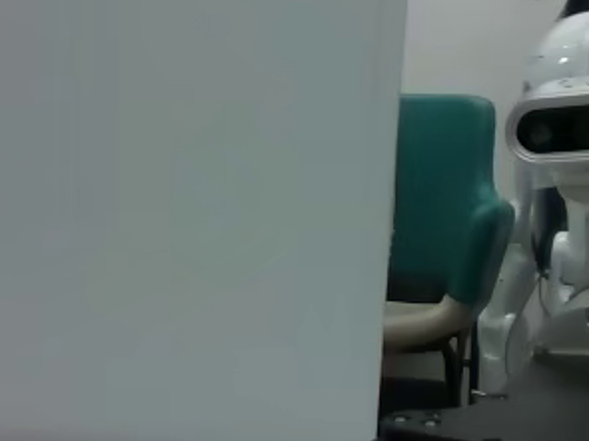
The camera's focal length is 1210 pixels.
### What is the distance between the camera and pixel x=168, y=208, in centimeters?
From the viewpoint of this photo, pixel x=168, y=208 is 80.9 cm away.

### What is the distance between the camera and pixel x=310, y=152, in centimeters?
From the viewpoint of this photo, pixel x=310, y=152 is 80.2 cm away.

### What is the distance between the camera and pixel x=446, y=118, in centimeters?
From the viewpoint of this photo, pixel x=446, y=118 is 180.7 cm away.

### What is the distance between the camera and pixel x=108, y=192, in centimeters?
From the viewpoint of this photo, pixel x=108, y=192 is 80.9 cm away.

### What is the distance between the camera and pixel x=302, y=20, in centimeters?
From the viewpoint of this photo, pixel x=302, y=20 is 79.6 cm away.

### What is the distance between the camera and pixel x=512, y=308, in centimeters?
From the viewpoint of this photo, pixel x=512, y=308 is 226.9 cm away.

